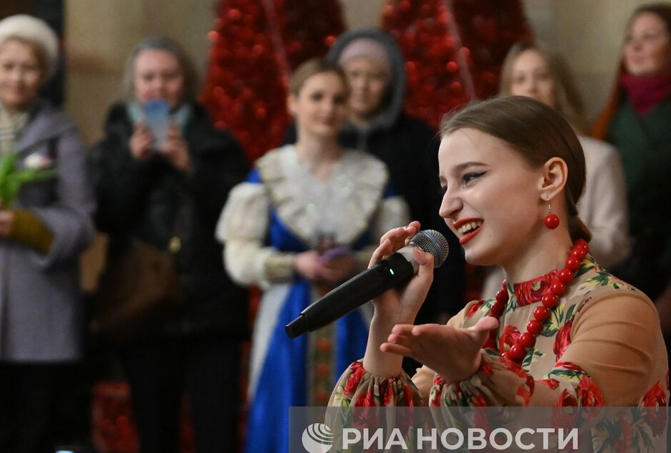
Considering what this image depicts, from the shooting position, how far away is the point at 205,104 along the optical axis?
39.8 feet

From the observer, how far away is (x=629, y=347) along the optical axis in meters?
3.92

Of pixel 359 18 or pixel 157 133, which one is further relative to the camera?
pixel 359 18

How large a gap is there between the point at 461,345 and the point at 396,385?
702mm

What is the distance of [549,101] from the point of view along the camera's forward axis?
899cm

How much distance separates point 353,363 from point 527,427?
583 millimetres

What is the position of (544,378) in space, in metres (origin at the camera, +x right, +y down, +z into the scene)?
(0.27, 0.20, 3.76)

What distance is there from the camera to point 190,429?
40.0 feet

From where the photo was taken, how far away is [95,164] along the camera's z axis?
9.89m

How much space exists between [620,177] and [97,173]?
1.90 meters

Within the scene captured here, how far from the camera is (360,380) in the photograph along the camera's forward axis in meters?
4.15

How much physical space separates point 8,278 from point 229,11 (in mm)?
3017

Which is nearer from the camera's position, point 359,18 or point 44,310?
point 44,310

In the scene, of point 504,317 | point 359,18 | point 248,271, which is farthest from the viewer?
point 359,18

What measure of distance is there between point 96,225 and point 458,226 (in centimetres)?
577

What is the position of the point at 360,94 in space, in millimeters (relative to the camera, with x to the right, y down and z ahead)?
(84, -440, 9776)

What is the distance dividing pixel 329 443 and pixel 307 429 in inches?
42.2

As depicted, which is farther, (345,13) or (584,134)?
(345,13)

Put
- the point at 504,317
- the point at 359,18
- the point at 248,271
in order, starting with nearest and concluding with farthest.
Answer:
the point at 504,317
the point at 248,271
the point at 359,18

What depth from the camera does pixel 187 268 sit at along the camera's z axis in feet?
31.7

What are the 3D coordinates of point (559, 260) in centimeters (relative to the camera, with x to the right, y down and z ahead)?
(32, 5, 424)

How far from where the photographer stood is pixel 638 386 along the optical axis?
3927mm

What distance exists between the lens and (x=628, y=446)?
401 centimetres
